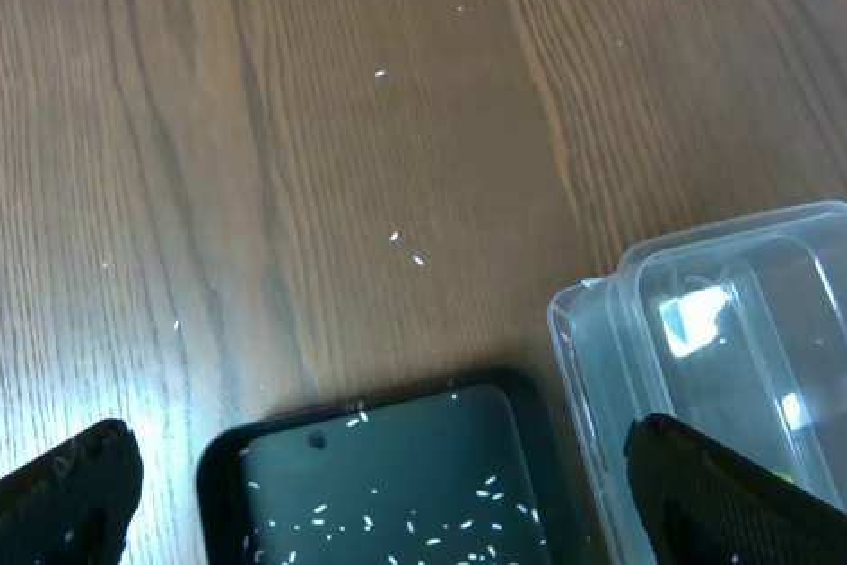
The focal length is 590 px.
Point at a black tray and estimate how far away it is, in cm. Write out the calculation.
Pixel: (388, 463)
Edges: (198, 468), (562, 468)
Apparent size = 562 − 198 = 364 px
Actual size ≈ 20.6 cm
Distance from the camera = focal length × actual size ÷ apparent size = 590 × 20.6 ÷ 364 = 33.4 cm
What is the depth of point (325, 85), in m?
0.381
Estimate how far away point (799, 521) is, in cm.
6.1
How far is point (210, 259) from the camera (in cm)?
35.0
